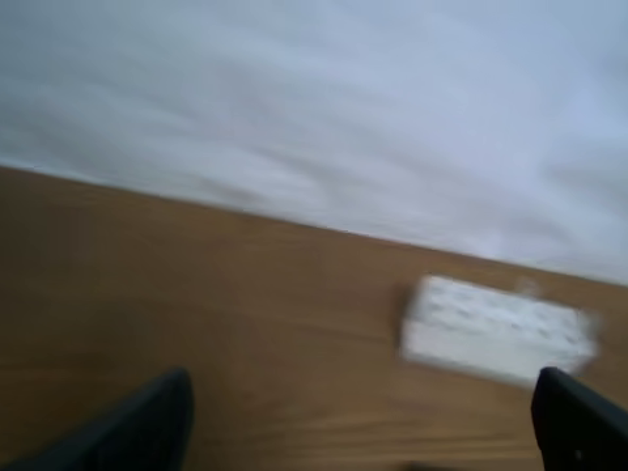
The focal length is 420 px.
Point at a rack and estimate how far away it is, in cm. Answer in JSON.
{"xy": [497, 331], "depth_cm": 43.4}
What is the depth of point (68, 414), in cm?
37.9
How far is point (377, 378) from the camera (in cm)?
46.2
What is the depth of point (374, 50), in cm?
44.0
